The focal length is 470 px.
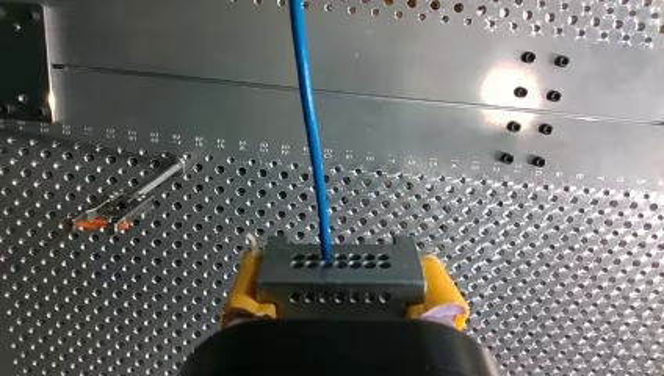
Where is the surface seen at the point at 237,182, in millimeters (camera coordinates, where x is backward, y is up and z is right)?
(-448, 18, -92)

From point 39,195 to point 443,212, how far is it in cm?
38.7

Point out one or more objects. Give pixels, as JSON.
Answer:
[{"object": "connector", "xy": [342, 271]}]

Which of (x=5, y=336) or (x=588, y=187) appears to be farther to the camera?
(x=5, y=336)

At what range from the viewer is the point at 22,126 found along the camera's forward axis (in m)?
0.429

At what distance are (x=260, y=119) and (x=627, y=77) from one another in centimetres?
33.0

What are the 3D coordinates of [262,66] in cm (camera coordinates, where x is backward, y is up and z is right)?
(-41.6, 11.9, -6.3)

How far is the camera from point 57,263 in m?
0.471

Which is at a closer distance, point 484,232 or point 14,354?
point 484,232

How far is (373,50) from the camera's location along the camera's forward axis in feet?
1.355

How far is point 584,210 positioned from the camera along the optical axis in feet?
1.509

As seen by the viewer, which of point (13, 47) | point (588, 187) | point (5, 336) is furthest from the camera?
point (5, 336)

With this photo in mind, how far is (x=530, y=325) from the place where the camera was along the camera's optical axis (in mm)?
498

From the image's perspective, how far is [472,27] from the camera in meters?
0.408

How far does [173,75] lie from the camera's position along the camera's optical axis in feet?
1.382

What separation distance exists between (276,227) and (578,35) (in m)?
0.322

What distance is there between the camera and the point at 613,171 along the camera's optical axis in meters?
0.448

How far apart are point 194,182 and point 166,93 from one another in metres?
0.084
